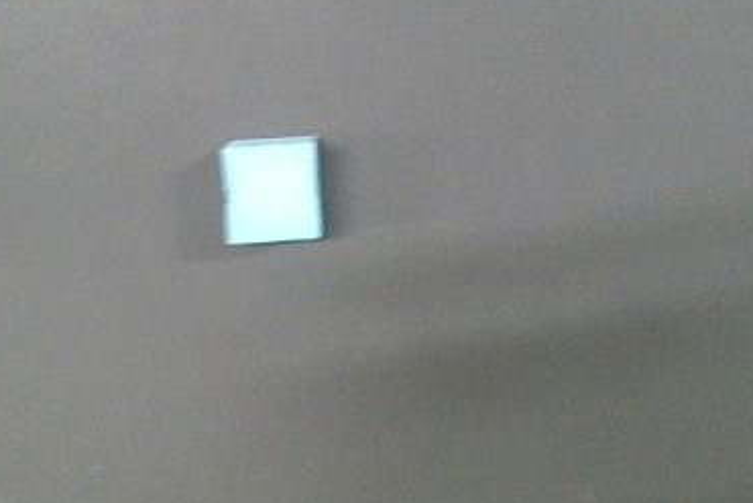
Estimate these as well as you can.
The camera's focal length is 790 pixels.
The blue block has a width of 61 mm.
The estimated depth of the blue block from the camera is 499 mm.
